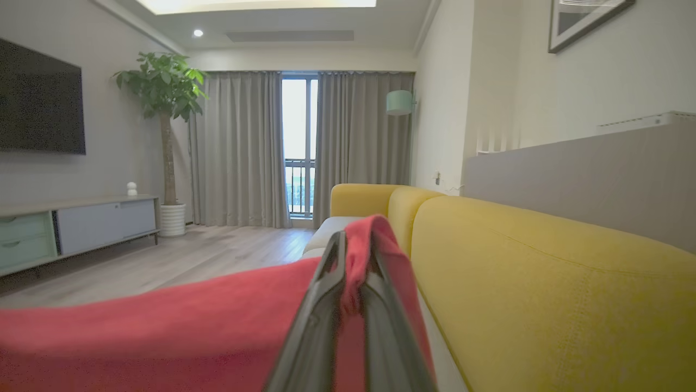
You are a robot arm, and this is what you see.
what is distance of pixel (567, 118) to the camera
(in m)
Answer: 1.11 m
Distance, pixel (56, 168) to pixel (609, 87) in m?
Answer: 3.39 m
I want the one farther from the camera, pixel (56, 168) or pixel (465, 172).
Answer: pixel (56, 168)
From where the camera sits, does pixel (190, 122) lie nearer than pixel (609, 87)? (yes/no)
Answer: no
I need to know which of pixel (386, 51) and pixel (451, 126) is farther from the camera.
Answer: pixel (386, 51)
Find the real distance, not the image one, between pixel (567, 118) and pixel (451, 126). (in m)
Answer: 0.78 m
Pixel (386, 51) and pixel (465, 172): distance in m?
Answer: 2.41 m
